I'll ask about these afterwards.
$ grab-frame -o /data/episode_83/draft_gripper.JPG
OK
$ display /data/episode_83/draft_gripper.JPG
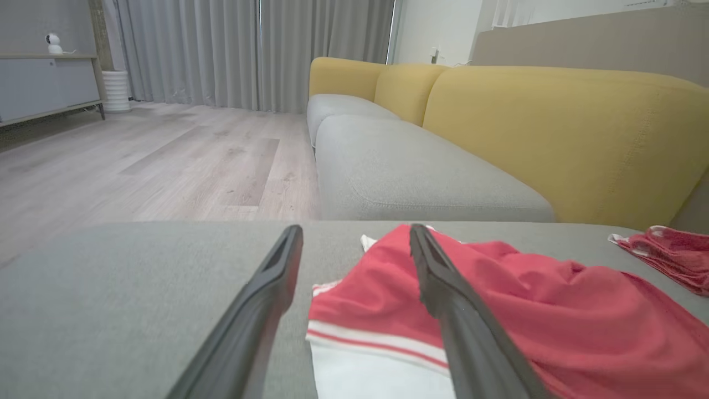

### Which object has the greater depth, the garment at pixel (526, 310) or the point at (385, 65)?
point at (385, 65)

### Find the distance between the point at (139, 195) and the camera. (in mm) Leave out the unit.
1150

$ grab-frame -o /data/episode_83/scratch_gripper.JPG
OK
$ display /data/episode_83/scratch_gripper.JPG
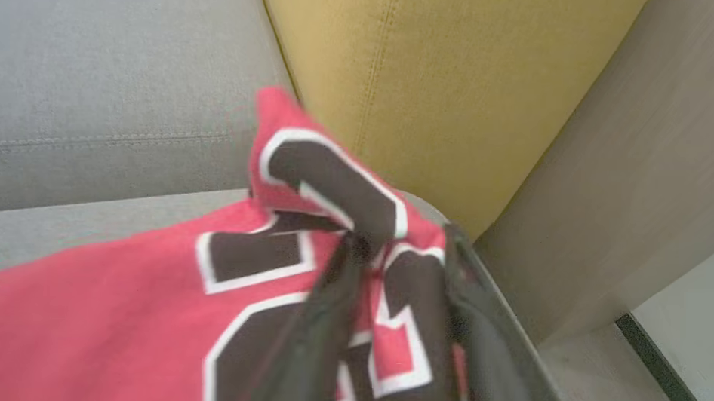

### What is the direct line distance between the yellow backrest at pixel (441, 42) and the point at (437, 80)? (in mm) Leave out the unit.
37

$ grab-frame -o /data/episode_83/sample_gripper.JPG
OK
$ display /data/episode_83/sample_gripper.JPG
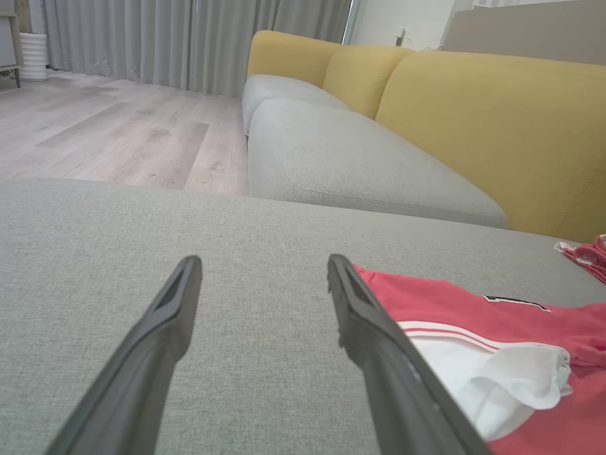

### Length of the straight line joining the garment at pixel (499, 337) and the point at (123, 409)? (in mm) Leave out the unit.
295

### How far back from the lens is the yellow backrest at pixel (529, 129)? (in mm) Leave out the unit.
817

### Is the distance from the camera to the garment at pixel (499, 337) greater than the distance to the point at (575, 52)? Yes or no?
no

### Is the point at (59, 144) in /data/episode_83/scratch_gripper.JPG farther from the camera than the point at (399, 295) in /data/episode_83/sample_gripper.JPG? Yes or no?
yes

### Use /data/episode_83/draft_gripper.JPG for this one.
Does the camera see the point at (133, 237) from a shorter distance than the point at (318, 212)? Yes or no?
yes

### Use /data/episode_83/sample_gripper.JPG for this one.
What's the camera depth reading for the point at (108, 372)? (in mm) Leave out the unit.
58

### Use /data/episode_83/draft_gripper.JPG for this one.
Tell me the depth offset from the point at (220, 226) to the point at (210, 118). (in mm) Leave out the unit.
2258

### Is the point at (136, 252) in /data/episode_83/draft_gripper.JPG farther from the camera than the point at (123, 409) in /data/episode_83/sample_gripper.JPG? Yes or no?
yes

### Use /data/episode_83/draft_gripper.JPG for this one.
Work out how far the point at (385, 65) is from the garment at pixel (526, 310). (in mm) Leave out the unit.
2763

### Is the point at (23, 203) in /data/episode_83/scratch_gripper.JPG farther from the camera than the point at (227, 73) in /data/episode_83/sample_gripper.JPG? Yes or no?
no

